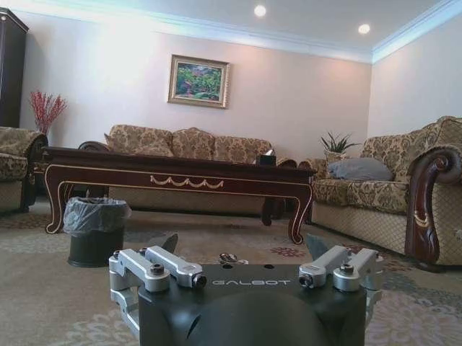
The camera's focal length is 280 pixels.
how wide the bin at column 94, row 231 is? In cm, please. Digits only.
Answer:
22.5
Camera-to-bin at column 94, row 231 range? In cm, please. Digits only.
Answer:
114.4
